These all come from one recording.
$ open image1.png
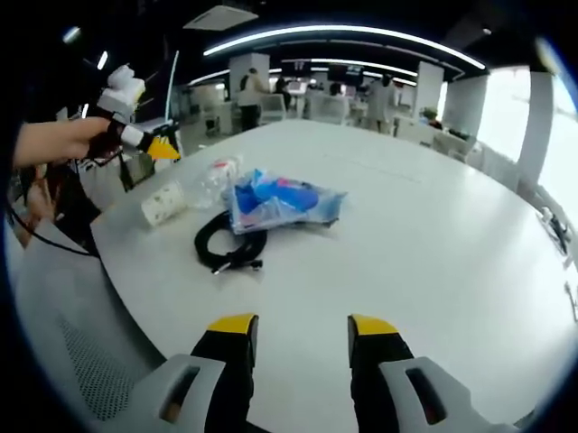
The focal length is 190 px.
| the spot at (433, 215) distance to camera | 0.328m |
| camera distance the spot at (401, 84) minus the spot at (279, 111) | 1.165m |
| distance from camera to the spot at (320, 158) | 0.516m |
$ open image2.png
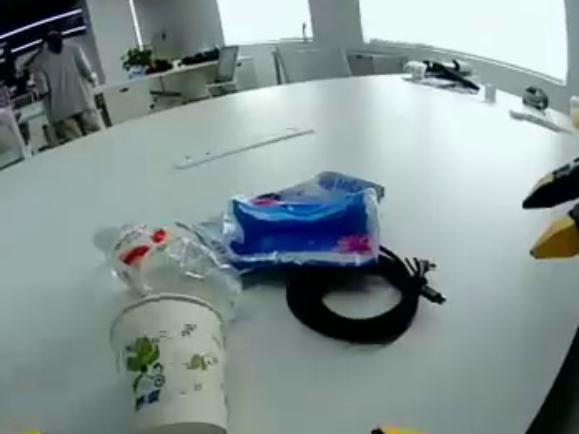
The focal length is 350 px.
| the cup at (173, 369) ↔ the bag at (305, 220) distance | 0.190m |
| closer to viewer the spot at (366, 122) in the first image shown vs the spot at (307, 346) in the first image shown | the spot at (307, 346) in the first image shown |
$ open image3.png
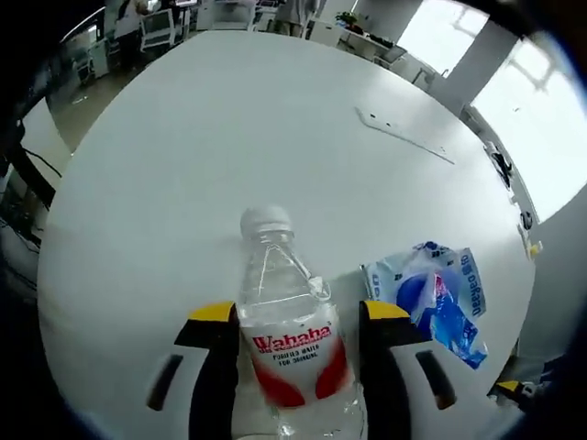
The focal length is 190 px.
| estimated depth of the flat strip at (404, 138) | 0.300m |
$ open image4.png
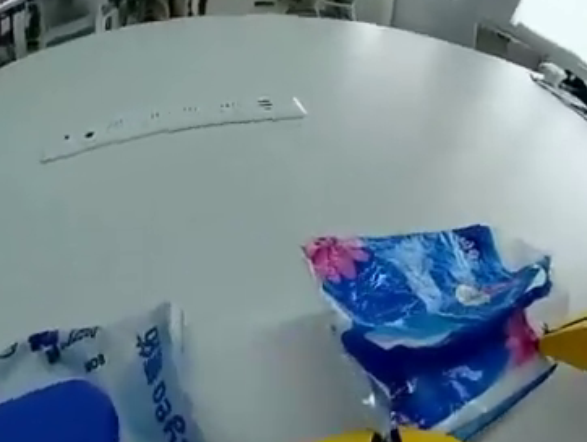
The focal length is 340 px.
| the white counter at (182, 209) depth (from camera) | 0.242m |
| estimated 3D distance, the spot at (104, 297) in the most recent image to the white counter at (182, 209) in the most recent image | 0.086m |
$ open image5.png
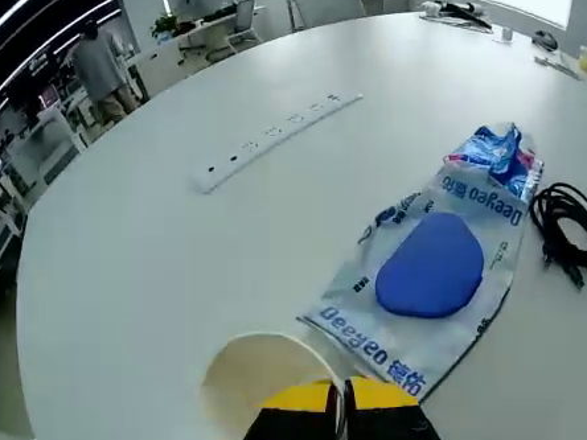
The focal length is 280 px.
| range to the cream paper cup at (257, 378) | 0.119m |
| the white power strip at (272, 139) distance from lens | 0.380m |
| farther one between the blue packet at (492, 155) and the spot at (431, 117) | the spot at (431, 117) |
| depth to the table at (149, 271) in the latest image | 0.279m |
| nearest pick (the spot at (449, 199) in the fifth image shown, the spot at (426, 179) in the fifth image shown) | the spot at (449, 199) in the fifth image shown |
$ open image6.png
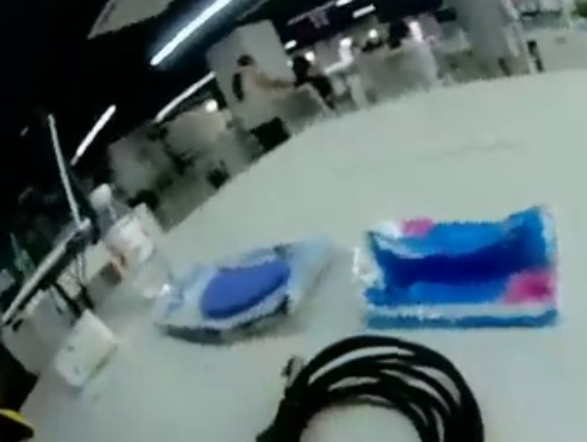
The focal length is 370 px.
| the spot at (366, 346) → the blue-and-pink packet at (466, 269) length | 0.084m |
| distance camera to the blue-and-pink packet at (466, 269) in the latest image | 0.212m |
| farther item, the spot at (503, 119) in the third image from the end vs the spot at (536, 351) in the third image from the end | the spot at (503, 119) in the third image from the end |
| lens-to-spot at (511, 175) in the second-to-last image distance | 0.247m |
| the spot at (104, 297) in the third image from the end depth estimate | 0.183m |
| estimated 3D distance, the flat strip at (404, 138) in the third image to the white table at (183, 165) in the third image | 0.351m |
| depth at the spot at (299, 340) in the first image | 0.161m |
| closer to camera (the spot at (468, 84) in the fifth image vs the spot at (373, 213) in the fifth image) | the spot at (373, 213) in the fifth image |
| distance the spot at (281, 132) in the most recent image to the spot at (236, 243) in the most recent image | 2.968m |
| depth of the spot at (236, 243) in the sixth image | 0.515m |
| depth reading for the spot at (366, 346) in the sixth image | 0.190m |
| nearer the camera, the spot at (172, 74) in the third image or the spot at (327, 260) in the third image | the spot at (327, 260) in the third image |
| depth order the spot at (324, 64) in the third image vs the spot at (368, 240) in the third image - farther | the spot at (324, 64) in the third image |
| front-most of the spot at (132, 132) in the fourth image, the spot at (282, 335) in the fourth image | the spot at (282, 335) in the fourth image |
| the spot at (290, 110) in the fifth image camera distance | 0.431m |
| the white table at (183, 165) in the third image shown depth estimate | 0.158m |
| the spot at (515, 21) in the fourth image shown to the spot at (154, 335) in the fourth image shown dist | 2.936m |
